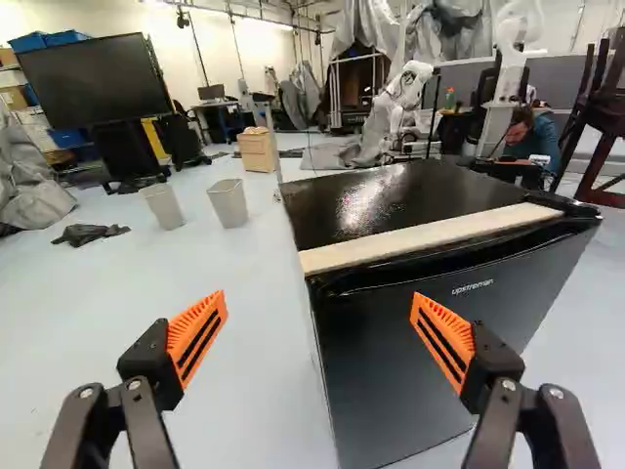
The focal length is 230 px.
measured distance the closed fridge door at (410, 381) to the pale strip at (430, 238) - 30 centimeters
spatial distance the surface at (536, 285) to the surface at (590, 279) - 144 centimeters
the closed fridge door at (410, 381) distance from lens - 46 centimeters
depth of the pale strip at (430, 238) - 34 centimeters
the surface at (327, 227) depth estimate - 40 centimeters
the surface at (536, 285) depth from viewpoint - 39 centimeters
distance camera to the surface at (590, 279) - 127 centimeters
